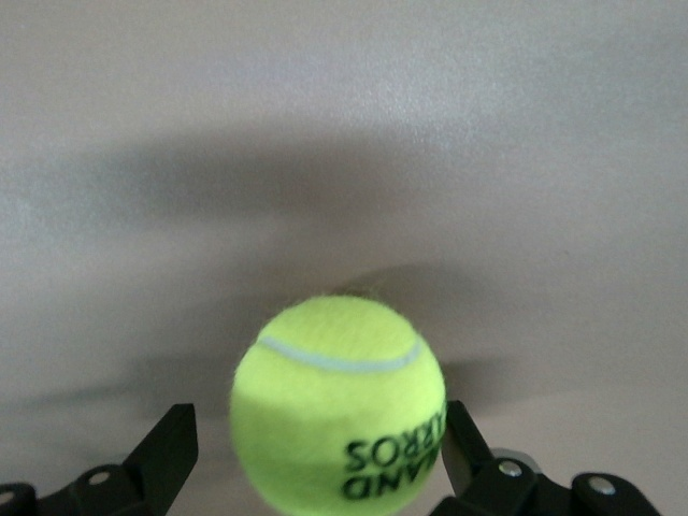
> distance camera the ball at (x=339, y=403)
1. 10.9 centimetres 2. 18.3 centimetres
1
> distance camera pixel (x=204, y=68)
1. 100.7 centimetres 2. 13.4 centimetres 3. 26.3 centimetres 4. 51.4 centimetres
2
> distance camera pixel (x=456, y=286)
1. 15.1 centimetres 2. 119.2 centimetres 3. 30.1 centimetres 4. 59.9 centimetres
1
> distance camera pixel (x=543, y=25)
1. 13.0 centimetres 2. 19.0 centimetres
1
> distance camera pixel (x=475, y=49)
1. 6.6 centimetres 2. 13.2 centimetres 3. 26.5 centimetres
2
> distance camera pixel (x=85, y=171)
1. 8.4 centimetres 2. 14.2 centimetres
2
